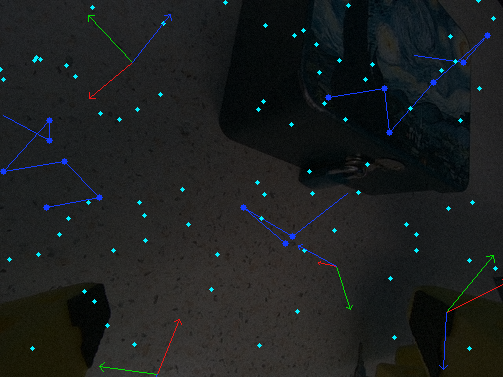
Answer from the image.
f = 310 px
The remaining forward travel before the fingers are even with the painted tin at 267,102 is 3.4 inches.
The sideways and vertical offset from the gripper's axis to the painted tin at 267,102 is 0.2 inches to the right and 1.7 inches up.
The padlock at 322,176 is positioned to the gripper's right.
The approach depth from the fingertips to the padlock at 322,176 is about 4.8 inches.
